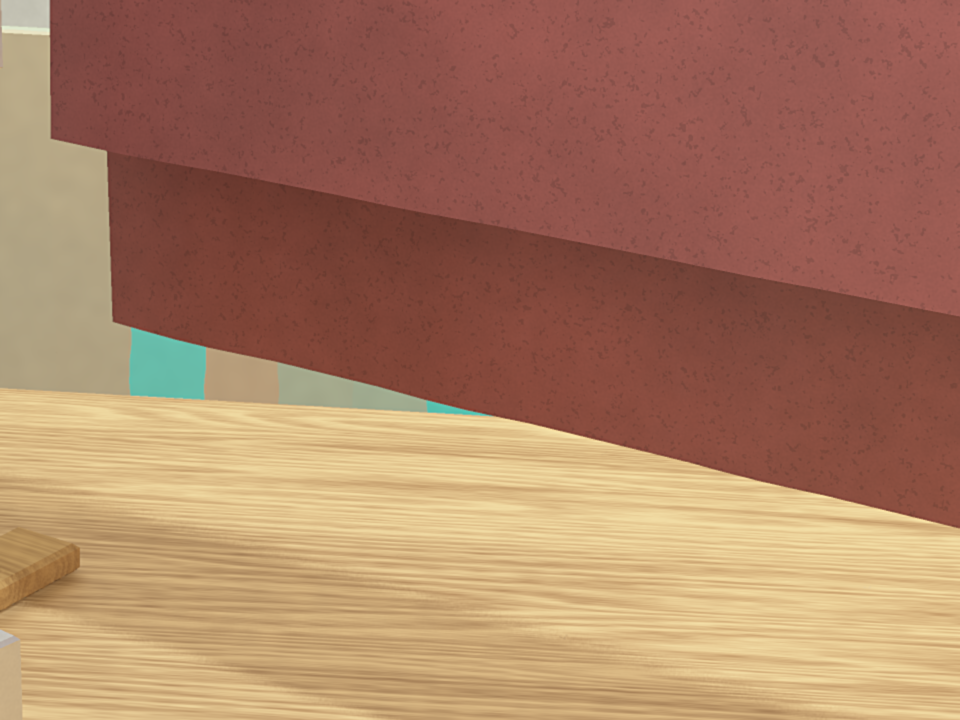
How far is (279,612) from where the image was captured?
0.738 m

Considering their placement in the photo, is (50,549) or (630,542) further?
(630,542)

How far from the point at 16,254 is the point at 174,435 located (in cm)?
30.1

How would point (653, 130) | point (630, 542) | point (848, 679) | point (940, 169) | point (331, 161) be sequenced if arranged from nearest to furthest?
point (940, 169) → point (653, 130) → point (331, 161) → point (848, 679) → point (630, 542)

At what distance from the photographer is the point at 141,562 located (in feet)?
2.535

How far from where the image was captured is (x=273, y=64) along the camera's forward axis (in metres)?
0.546

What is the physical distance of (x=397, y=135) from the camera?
0.531 meters

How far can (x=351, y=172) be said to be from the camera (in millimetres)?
542

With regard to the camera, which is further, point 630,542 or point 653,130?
point 630,542

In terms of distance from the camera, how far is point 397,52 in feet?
1.724

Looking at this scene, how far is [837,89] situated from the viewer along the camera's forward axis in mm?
470

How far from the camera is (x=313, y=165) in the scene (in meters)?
0.548

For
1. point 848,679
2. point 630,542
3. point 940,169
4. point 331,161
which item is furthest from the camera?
point 630,542

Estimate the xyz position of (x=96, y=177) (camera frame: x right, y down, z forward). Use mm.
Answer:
(-216, -103, 1135)

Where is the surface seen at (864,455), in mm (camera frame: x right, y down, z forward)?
(99, 25, 520)

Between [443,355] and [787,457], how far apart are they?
105mm

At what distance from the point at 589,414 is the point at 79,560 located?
279mm

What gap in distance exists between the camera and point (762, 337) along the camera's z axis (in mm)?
523

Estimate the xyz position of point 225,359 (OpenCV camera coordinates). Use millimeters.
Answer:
(-148, 0, 1169)

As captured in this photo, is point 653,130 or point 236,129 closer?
point 653,130

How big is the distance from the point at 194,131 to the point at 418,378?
0.095 meters

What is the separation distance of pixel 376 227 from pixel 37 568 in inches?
9.50

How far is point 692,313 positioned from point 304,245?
4.85 inches
